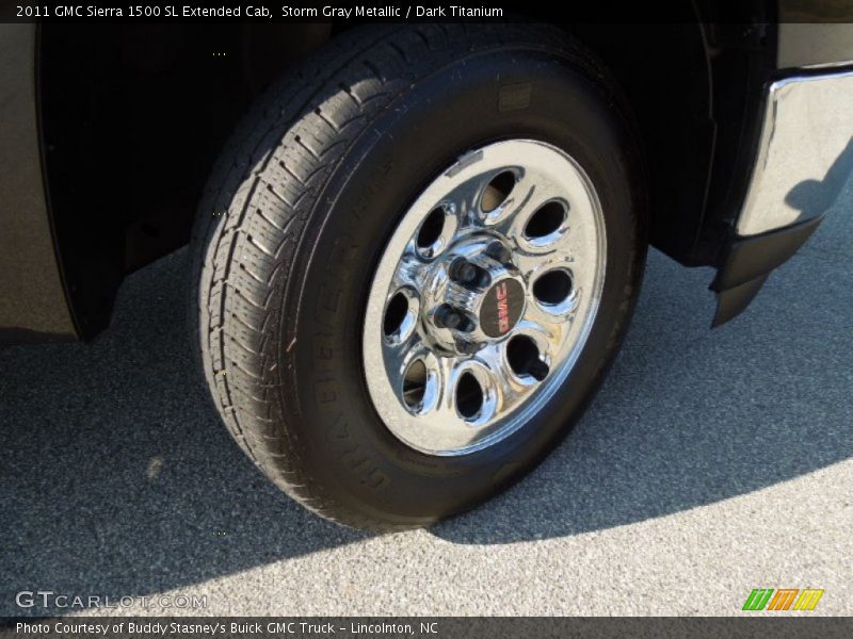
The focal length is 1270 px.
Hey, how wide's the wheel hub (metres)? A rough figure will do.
0.2 metres
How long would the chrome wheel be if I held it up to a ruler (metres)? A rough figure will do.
0.5 metres
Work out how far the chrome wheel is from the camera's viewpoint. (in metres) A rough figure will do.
1.8 metres
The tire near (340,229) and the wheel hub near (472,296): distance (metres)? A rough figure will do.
0.3 metres
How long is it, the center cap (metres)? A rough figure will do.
0.1 metres
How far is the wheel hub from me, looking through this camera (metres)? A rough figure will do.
1.8 metres
